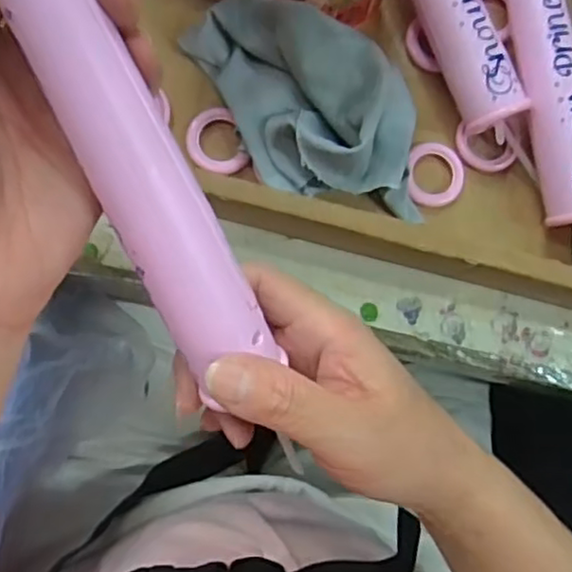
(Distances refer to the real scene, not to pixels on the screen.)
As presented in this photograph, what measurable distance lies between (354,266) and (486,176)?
9.5cm

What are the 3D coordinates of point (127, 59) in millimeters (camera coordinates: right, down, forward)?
(-50, -71, 206)

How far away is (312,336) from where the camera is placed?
264 millimetres

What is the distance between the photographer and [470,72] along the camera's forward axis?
0.36 m

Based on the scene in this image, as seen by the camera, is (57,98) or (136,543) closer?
(57,98)

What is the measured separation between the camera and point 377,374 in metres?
0.26

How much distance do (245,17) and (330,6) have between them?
0.05 metres

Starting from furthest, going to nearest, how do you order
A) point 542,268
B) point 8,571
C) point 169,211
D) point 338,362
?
point 8,571, point 542,268, point 338,362, point 169,211

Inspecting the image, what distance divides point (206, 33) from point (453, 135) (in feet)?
0.50

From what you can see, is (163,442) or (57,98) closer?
(57,98)

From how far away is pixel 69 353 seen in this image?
357 millimetres

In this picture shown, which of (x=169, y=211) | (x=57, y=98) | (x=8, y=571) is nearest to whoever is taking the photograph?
(x=57, y=98)

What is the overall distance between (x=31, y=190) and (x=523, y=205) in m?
0.29

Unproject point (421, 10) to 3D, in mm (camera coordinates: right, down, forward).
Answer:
(76, -153, 370)

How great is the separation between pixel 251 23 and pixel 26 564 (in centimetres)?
37.9

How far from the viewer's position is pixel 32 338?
0.34m

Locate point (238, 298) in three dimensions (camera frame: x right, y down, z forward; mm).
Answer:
(-17, 5, 245)

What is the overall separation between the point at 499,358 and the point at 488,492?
5.10 inches

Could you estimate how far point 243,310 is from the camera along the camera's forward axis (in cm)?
24.8

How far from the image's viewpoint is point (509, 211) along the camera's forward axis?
15.67 inches

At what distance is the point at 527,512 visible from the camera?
287 millimetres

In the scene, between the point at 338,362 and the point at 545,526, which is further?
the point at 545,526

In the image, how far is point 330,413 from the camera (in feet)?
0.79
